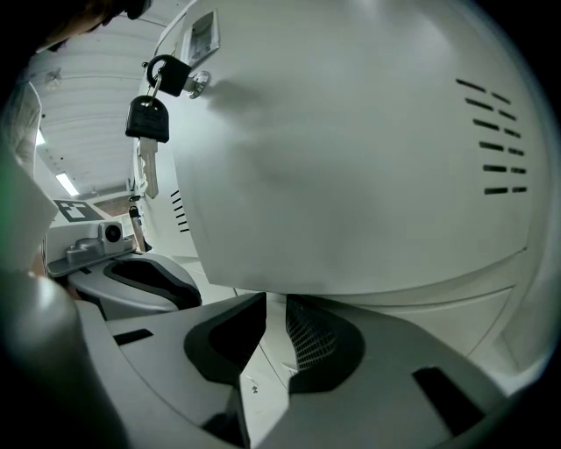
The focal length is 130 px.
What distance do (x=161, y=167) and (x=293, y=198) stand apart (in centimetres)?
23.5

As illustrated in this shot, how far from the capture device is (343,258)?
54 mm

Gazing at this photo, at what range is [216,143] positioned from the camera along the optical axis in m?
0.061

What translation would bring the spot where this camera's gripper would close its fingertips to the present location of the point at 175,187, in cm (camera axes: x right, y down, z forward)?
(-13.7, -10.9, 4.9)

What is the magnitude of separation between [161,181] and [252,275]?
225 millimetres

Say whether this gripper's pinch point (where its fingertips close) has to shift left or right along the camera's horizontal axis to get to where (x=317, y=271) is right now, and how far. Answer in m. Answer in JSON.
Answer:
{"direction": "right", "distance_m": 0.026}

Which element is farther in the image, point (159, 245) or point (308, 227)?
point (159, 245)

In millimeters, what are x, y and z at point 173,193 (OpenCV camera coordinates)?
(-152, -49, 161)

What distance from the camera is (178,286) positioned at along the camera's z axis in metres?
0.070

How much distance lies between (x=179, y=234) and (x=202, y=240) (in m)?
0.147

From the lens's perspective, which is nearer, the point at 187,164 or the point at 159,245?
the point at 187,164

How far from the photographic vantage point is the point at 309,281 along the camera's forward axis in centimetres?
6.2

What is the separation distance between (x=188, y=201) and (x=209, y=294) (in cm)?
19.8

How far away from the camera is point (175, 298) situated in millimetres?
62

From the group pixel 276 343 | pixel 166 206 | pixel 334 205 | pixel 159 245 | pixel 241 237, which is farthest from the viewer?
pixel 159 245

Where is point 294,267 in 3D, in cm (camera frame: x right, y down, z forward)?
(0.9, 2.0, 6.3)

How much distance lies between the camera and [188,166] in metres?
0.072

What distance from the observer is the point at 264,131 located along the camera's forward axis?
0.168ft

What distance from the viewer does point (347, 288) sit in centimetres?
5.6

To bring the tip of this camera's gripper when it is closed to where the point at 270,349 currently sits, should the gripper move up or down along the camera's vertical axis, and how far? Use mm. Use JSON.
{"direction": "down", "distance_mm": 146}

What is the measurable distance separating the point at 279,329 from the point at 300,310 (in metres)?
0.083

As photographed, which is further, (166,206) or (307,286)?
(166,206)

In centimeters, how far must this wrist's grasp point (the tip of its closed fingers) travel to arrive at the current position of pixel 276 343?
12.3

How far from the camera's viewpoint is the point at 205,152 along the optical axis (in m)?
0.065

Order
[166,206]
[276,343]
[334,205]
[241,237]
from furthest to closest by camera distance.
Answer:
[166,206] → [276,343] → [241,237] → [334,205]

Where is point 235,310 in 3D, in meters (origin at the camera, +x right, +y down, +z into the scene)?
(-0.026, 0.051, 0.071)

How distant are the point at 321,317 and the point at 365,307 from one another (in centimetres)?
3.9
